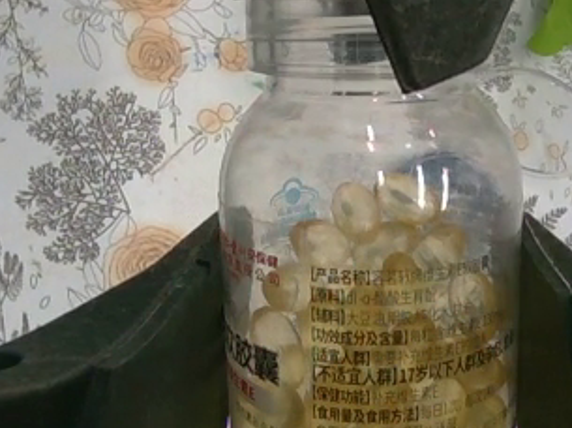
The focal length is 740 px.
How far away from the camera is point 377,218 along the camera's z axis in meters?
0.10

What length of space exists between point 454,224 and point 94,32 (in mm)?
301

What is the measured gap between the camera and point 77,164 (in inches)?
13.83

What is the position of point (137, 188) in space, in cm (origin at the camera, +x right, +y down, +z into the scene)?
(-6.8, -1.3, 35.6)

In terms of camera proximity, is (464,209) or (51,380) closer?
(51,380)

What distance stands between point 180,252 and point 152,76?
262mm

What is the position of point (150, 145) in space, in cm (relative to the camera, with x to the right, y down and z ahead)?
(-6.4, -3.3, 36.2)

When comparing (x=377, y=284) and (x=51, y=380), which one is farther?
(x=377, y=284)

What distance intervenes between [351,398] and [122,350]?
0.04 metres

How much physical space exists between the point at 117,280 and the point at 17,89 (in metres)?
0.10

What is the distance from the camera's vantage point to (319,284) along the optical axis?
10.4cm

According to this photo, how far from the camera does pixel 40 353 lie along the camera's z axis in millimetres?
84

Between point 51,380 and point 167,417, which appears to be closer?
point 51,380

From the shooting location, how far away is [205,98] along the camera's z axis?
0.37 metres

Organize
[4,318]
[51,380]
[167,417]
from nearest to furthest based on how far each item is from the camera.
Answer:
[51,380] → [167,417] → [4,318]

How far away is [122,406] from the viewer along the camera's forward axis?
8.2cm

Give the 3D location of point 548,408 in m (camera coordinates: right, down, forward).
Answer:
(0.038, 0.028, 0.106)

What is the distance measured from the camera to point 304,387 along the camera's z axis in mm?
109

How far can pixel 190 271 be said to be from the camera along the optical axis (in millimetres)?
112

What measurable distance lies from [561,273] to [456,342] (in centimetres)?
1.8

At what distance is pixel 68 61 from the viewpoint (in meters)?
0.36

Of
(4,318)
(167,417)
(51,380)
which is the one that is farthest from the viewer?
(4,318)

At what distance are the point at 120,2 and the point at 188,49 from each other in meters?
0.04
